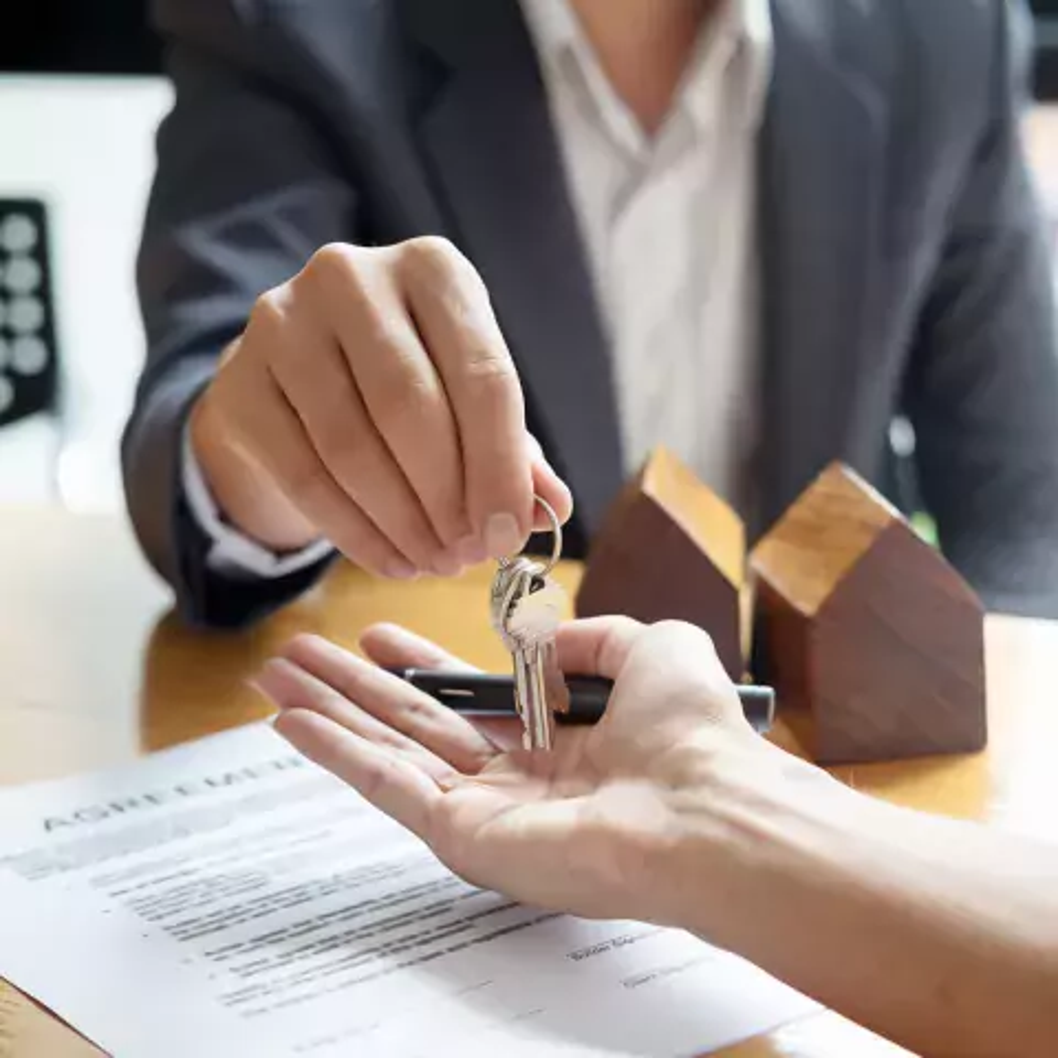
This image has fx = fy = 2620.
length the black pen please
(in centimeters) Roughly is fine. Spell it out.
Answer:
fourteen centimetres
Looking at the dark wood house figurine located at 867,631, how wide is it (centimeters)? Roughly is fine. Spell it out.
Answer:
eight centimetres
How wide is the key ring from the gripper's point of view (centimeters)? Roughly is fine. Spell it out.
Answer:
two centimetres
How far back from the lens is the key ring (centimeters)? Roughly is fine. Spell it out.
Answer:
ninety-one centimetres
